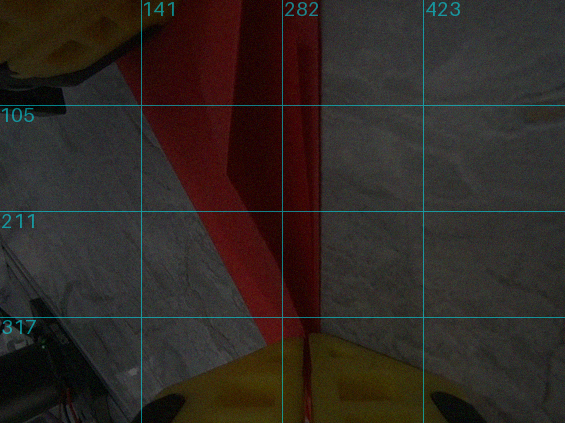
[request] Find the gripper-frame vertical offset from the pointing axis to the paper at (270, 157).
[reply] up: 2 inches
